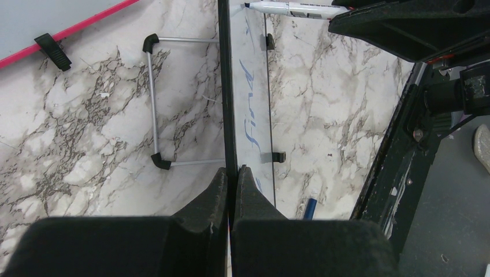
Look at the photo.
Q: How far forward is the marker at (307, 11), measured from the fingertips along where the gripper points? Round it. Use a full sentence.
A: Along the gripper's pointing direction, the marker at (307, 11) lies ahead of the fingertips by 0.11 meters.
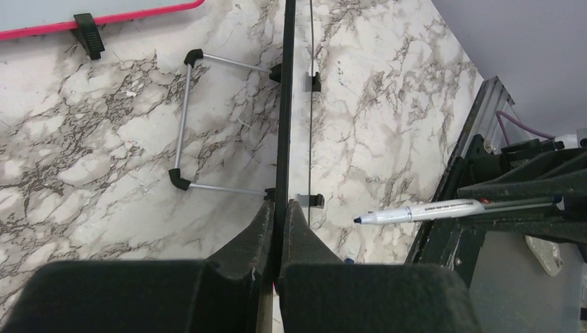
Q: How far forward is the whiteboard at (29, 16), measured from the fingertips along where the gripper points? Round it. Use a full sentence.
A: Along the gripper's pointing direction, the whiteboard at (29, 16) lies ahead of the fingertips by 0.16 meters.
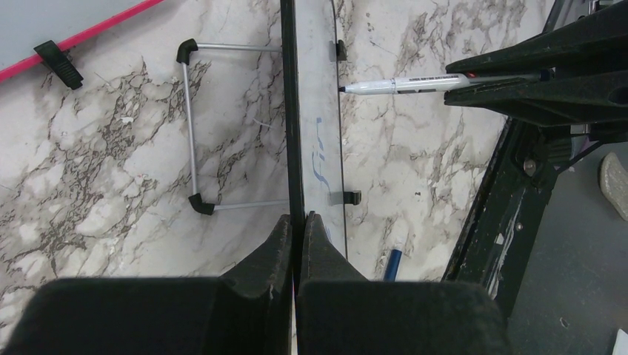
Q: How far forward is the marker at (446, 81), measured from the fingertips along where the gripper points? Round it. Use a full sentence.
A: Along the gripper's pointing direction, the marker at (446, 81) lies ahead of the fingertips by 0.08 meters.
